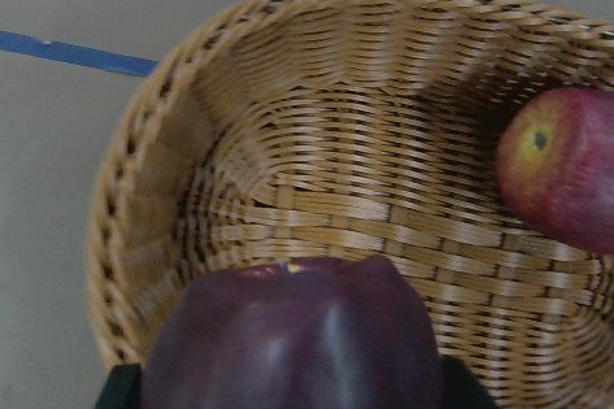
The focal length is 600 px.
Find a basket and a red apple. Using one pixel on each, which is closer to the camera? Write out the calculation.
Basket: pixel (329, 117), depth ≈ 31.9 cm
Red apple: pixel (577, 148), depth ≈ 26.5 cm
Compare the depths: 26.5 < 31.9
Answer: red apple
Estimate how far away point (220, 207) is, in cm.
31.2
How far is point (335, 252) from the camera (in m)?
0.320
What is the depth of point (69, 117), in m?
0.313
